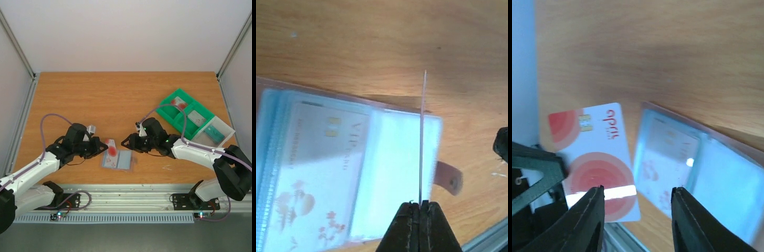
**What's the camera's distance to point (x=388, y=219)?**
21.4 centimeters.

**Does the pale flowered card near (x=321, y=169) lie beyond 10 centimeters of the camera? True or false?**
True.

**how far away is point (x=328, y=18) from the camera in this shot**
17.4 centimeters.

**How far is point (x=416, y=187) to the pale flowered card near (x=321, y=169)?**
8.5 centimeters.

